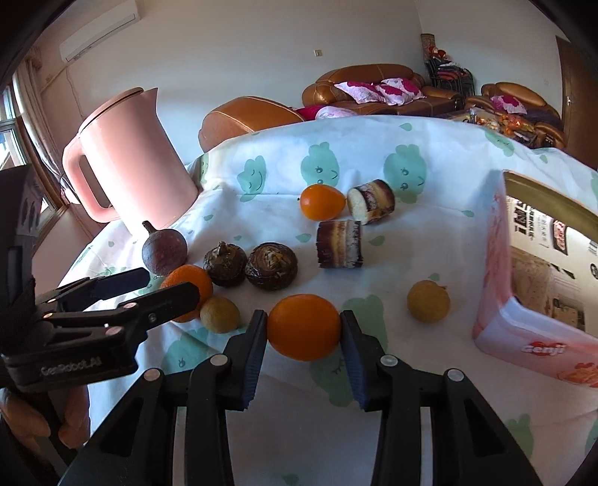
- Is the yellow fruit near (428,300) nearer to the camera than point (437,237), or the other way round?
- the yellow fruit near (428,300)
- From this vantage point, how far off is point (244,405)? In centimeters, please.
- 6 centimetres
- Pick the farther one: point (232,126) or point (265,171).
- point (232,126)
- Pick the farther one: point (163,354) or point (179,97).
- point (179,97)
